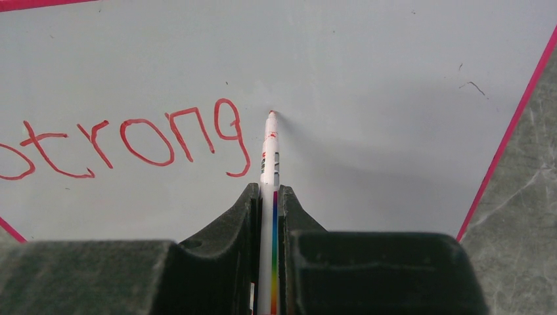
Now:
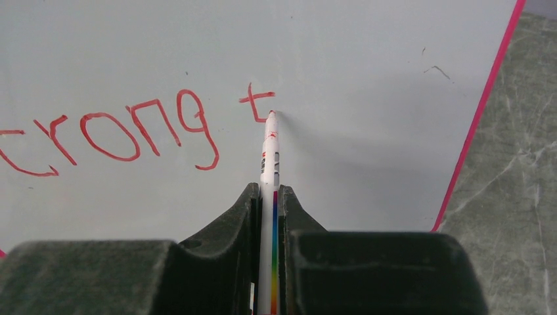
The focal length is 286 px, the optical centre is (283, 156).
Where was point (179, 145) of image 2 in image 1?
[213, 152]
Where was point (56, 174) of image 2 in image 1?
[93, 176]
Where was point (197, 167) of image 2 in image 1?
[228, 174]
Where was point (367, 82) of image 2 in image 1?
[401, 96]
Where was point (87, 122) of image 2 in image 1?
[127, 127]
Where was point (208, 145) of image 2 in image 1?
[241, 153]
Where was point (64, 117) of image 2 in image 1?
[106, 122]
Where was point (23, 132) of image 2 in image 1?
[66, 136]
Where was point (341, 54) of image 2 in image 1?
[378, 68]
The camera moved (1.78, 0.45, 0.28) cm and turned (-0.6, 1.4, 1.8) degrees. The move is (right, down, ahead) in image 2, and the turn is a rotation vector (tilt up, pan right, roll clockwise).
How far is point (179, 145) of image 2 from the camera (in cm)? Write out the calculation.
In image 1: (213, 152)
Lens distortion: small
Without the rotation = (213, 152) rotated by (0.6, -1.4, -1.8) degrees = (205, 151)
Parallax in x = 205 - 179 = 26 px
Pixels from centre = 205 - 283 = -78 px
Depth = (focal length × move right - pixels from centre × move ahead) / parallax = (286 × 1.78 - (-78) × 0.28) / 26 = (509.08 - (-21.84)) / 26 = 530.92 / 26 = 20.4 cm
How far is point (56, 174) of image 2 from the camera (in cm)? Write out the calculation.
In image 1: (93, 176)
Lens distortion: small
Without the rotation = (93, 176) rotated by (0.6, -1.4, -1.8) degrees = (84, 179)
Parallax in x = 84 - 56 = 28 px
Pixels from centre = 84 - 283 = -199 px
Depth = (focal length × move right - pixels from centre × move ahead) / parallax = (286 × 1.78 - (-199) × 0.28) / 28 = (509.08 - (-55.72)) / 28 = 564.8 / 28 = 20.2 cm
